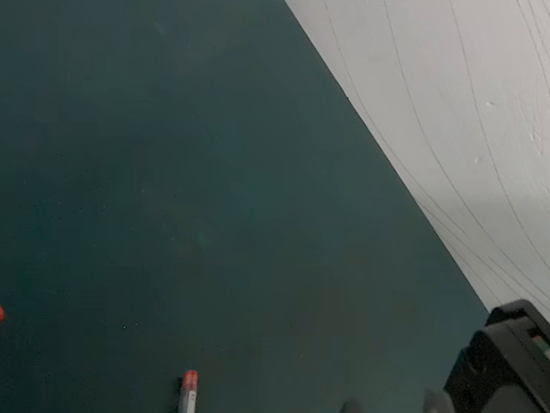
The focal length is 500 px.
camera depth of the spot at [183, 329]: 345 mm
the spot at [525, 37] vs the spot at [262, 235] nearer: the spot at [262, 235]
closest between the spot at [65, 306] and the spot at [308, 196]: the spot at [65, 306]
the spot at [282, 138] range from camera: 545 mm
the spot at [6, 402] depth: 268 mm
